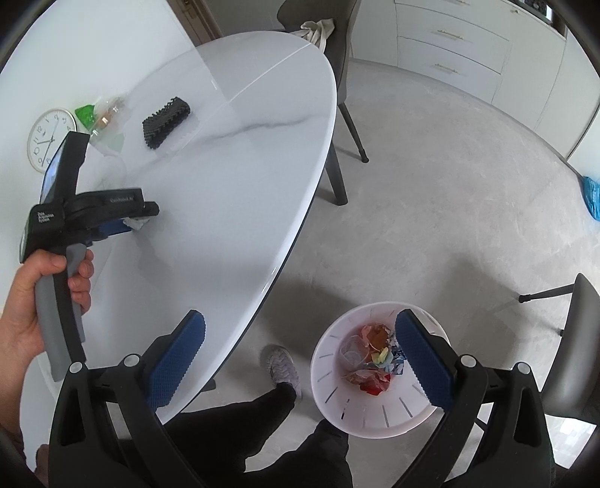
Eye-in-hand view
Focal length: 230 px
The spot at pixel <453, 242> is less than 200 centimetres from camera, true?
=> yes
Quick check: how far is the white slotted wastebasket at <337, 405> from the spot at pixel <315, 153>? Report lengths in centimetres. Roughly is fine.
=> approx. 43 centimetres
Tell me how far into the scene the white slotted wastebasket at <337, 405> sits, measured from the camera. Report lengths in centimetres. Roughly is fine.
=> approx. 37 centimetres
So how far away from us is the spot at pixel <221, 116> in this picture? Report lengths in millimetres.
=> approx. 297 millimetres
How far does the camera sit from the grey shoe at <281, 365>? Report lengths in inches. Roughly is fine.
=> approx. 33 inches
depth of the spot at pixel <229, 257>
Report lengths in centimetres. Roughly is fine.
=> approx. 21 centimetres
